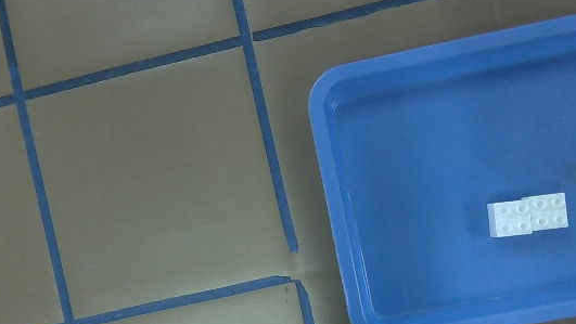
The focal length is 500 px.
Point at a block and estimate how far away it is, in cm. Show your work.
Location: (510, 217)
Edge pixels: (489, 221), (530, 216)
Size in the image = sqrt((530 - 489)^2 + (221 - 216)^2) = 41 px
Actual size ≈ 3.6 cm
Depth = focal length * actual size / size in the image = 500 * 3.6 / 41 = 43.9 cm
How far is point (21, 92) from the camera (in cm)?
51.6
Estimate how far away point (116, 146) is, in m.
0.510
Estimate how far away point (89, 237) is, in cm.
51.4
